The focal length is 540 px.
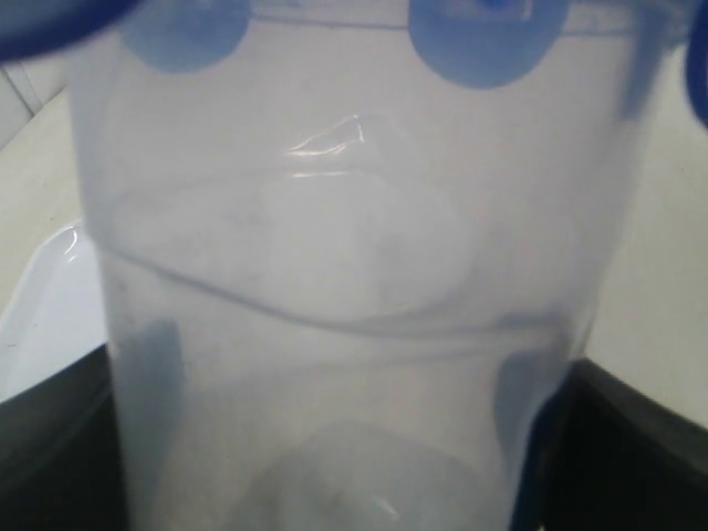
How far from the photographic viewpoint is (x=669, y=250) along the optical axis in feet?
0.707

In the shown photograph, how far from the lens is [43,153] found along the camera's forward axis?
0.559 m

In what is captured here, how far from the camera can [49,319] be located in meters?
0.322

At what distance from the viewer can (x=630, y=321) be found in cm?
19.8

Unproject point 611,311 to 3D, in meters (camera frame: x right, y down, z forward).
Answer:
(0.096, 0.026, 0.204)

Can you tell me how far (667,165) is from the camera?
251 mm

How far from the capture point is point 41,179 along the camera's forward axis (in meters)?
0.502

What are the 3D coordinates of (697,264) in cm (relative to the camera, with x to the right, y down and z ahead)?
(13.0, 0.9, 20.7)

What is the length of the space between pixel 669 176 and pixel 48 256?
0.375m

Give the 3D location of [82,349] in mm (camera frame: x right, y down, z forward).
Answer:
(-141, 57, 289)

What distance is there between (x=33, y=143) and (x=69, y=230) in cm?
25.9

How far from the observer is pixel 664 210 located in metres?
0.232

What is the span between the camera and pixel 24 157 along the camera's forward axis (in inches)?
22.27

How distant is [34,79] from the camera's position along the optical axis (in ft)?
2.369

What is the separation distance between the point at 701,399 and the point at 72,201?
434 mm
